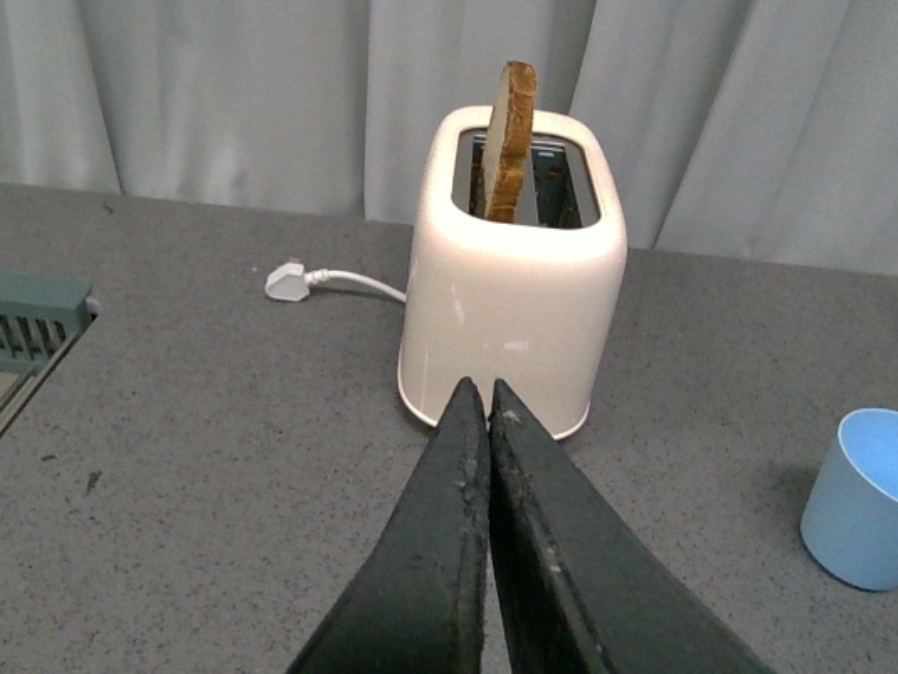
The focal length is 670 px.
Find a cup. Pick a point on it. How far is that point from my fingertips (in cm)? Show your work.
Where the fingertips would meet: at (469, 422), depth ~ 10.2 cm
Cup: at (876, 513), depth ~ 35.2 cm
Forward = object depth - fingertip depth = 35.2 - 10.2 = 25.0 cm
Right of the fingertips ~ 23.8 cm
Down from the fingertips ~ 10.2 cm
Total distance = sqrt(forward**2 + right**2 + down**2) = sqrt(25.0**2 + 23.8**2 + 10.2**2) = 36.0 cm
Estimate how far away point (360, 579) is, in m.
0.063
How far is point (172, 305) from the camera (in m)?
0.582
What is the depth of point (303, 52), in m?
0.629
